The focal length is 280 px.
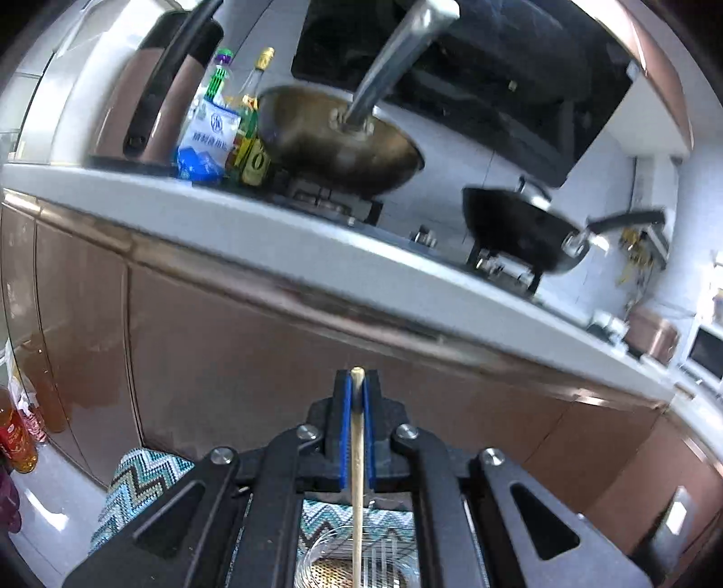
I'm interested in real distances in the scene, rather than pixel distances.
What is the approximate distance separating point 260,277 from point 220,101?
43.8 centimetres

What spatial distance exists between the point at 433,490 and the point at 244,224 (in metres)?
0.207

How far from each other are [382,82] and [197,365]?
0.350 metres

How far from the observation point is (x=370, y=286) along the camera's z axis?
216 mm

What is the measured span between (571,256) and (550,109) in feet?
1.534

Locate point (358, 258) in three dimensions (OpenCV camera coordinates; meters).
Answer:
(0.000, -0.035, 0.208)

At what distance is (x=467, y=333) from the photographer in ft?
0.762

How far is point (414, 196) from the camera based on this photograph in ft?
2.432

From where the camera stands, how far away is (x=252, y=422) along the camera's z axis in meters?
0.267

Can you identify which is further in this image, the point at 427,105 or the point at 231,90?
the point at 427,105

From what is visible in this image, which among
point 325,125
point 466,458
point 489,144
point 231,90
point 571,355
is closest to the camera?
point 466,458

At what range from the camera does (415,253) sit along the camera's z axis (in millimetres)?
230

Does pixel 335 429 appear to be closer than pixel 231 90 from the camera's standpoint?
Yes

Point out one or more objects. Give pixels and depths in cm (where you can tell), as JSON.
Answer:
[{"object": "pale wooden chopstick", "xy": [358, 451], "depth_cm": 11.4}, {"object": "zigzag cloth", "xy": [136, 485]}, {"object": "clear utensil holder", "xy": [382, 567]}]

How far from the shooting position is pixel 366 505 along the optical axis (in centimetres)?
32.5

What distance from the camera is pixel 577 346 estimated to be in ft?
0.800

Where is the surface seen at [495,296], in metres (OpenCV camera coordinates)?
(0.121, -0.007, 0.224)

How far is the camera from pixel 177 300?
0.723 ft
